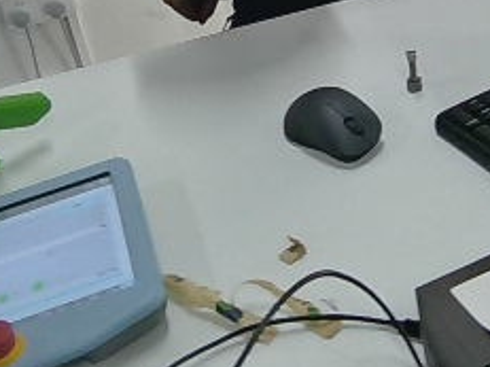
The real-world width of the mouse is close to 9.0 centimeters.
